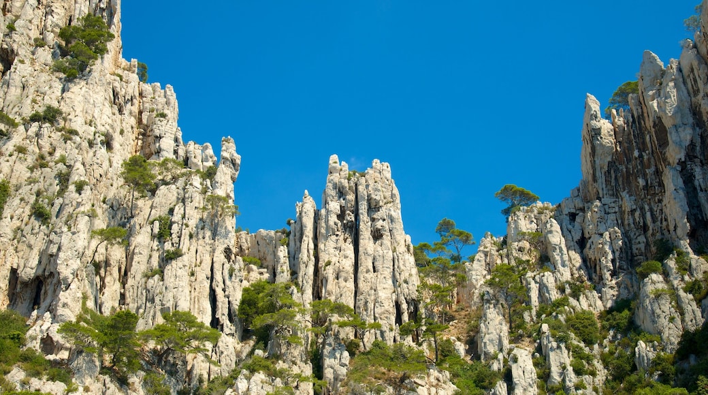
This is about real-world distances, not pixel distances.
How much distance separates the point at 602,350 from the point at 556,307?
6118 millimetres

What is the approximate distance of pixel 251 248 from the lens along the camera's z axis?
259 feet

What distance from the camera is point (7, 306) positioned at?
58.1 m

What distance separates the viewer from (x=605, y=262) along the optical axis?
6906 centimetres

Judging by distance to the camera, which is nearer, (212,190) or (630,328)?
(630,328)

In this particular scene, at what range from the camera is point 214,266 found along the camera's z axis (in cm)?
6875

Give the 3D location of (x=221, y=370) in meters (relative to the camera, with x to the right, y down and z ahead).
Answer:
(-11.75, 15.32, 60.59)

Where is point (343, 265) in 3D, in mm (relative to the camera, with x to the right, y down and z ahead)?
(-1124, 7285, 72688)

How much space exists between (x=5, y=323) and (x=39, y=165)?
16.8 meters

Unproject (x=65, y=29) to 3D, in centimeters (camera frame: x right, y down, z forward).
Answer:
(-3342, -1945, 7912)

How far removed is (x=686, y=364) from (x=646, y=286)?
8.19 meters

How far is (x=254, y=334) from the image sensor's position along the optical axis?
6706cm

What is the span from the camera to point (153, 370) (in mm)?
56938

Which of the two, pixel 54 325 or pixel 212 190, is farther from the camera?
pixel 212 190

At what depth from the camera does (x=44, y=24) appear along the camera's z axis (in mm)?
79688

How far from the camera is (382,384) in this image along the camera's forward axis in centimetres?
5934

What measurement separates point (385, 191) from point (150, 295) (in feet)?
96.2

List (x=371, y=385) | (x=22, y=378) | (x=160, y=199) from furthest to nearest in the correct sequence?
(x=160, y=199)
(x=371, y=385)
(x=22, y=378)

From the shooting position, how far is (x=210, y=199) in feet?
240

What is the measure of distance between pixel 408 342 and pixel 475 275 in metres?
13.1

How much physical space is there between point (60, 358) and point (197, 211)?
23008mm

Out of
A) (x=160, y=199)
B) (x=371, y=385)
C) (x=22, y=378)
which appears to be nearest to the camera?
(x=22, y=378)

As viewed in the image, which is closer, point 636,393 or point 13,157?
point 636,393
